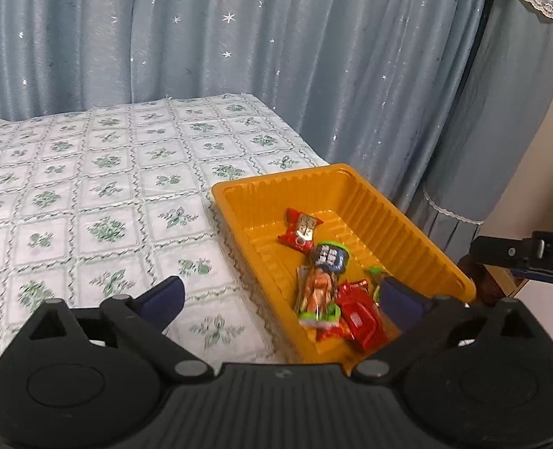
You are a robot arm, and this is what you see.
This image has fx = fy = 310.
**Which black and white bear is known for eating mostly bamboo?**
The giant panda

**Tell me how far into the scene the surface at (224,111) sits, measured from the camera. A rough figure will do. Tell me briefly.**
Depth: 0.69 meters.

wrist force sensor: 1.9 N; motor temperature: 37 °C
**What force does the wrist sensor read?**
The wrist force sensor reads 1.9 N.

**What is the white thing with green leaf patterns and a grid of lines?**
A tablecloth

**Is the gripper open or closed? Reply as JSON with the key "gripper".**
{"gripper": "open"}

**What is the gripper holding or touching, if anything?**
The gripper doesn't appear to be holding anything.

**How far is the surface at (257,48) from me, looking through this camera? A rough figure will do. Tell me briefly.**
Depth: 0.75 meters.

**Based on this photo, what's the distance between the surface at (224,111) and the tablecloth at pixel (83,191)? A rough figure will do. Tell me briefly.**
Just about 0.39 meters.

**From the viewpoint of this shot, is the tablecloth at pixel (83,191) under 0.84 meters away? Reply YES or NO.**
YES

